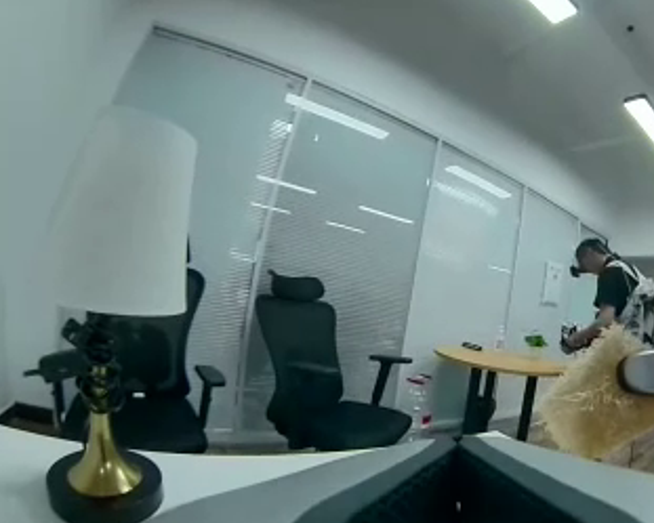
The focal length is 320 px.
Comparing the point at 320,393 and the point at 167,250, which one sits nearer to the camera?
the point at 167,250

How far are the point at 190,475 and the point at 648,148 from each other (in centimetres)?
487.2

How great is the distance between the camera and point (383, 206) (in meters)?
2.252

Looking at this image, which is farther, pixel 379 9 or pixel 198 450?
pixel 379 9

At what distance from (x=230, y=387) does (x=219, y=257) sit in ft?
2.518

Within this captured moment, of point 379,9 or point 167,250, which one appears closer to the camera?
point 167,250

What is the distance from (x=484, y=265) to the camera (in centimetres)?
250.8

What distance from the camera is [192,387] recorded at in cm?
186.8

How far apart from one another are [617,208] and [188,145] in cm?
518.2

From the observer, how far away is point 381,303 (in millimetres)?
2213

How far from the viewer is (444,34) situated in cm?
243.4

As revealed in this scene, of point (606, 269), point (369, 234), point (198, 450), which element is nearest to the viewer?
point (198, 450)

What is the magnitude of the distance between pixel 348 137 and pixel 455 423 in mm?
2395

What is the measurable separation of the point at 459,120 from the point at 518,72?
1097mm

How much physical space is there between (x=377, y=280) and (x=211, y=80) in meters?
1.696

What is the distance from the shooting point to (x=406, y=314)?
2.267 meters

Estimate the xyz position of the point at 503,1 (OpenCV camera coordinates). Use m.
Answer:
(1.239, -2.235, 1.956)

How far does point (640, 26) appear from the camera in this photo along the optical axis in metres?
1.525

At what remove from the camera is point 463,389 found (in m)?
2.352

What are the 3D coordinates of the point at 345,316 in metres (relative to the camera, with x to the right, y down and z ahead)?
(0.116, 0.362, 2.135)

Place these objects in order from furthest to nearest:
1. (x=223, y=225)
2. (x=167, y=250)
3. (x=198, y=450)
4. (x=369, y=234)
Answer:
(x=369, y=234), (x=223, y=225), (x=198, y=450), (x=167, y=250)

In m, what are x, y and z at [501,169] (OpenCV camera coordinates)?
(1.551, -0.903, 2.579)

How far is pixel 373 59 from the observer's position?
7.491ft
